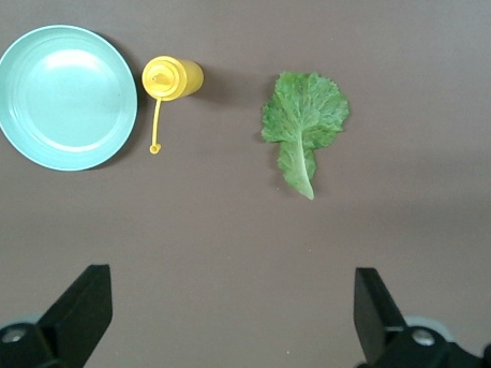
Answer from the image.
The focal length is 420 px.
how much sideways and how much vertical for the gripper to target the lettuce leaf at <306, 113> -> 7.2cm right, then 3.0cm up
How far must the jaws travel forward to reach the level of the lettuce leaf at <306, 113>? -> 40.8cm
